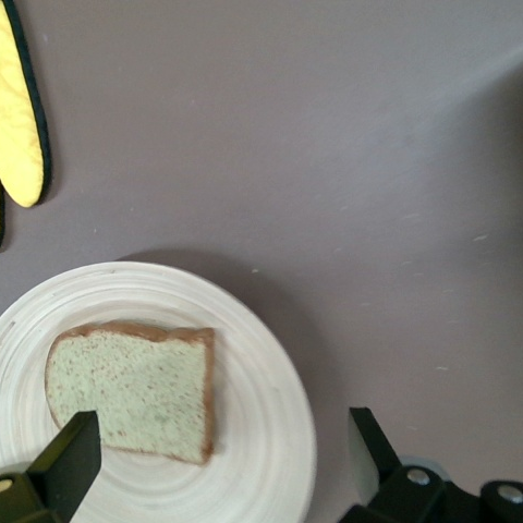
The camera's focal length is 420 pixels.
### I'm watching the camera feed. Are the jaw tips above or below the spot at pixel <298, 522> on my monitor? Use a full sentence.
The jaw tips appear above the spot at pixel <298, 522> in the image.

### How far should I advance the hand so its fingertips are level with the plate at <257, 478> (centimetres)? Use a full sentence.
Ignoring sideways offset, the plate at <257, 478> is ahead of the fingertips along the gripper's axis by 17.3cm.

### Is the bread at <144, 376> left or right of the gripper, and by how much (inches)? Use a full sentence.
Measured left/right from the fingertips, the bread at <144, 376> sits 3.0in to the left.

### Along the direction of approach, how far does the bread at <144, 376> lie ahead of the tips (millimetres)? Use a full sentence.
Looking down the gripper's axis, the fingertips are behind the bread at <144, 376> by 179mm.

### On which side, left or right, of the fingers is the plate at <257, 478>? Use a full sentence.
The plate at <257, 478> is positioned to the gripper's right.

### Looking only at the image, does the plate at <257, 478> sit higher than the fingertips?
No.

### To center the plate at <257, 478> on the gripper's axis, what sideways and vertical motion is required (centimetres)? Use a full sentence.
To center the plate at <257, 478> on the tool axis, the gripper moves 1.7cm to the right and 14.2cm down.

